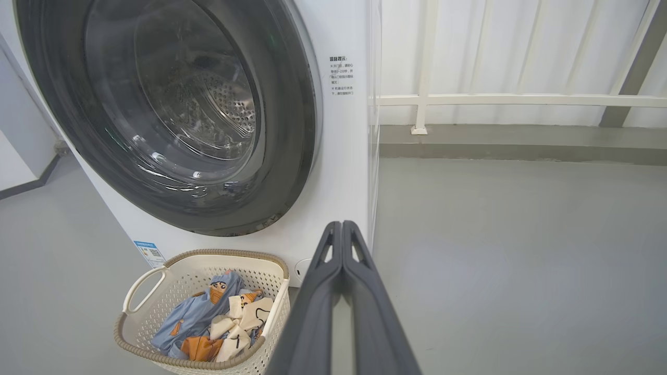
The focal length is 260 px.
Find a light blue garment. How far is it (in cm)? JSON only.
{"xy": [198, 310], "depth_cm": 44.5}
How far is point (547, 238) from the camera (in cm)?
67.2
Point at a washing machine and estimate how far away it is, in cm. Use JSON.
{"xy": [207, 95], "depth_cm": 43.2}
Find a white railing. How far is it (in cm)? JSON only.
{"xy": [424, 99], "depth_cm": 103.1}
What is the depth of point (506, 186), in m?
0.896
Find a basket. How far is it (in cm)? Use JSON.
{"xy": [188, 270], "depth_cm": 55.5}
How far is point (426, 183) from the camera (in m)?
0.948
